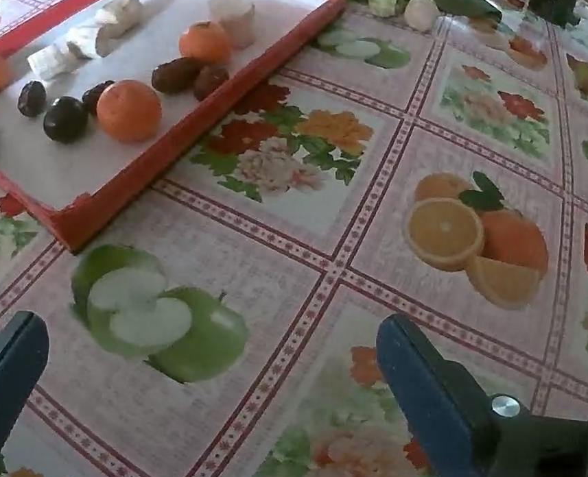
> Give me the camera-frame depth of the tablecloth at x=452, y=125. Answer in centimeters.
Somewhere near 26.0 cm.
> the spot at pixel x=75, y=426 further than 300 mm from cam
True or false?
false
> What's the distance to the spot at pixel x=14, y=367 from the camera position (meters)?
The depth is 0.078 m.
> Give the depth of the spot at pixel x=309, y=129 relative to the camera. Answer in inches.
The depth is 9.6 in.
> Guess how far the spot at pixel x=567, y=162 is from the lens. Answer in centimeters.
Its depth is about 25.6 cm.
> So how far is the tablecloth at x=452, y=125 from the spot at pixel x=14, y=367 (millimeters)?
~269 mm
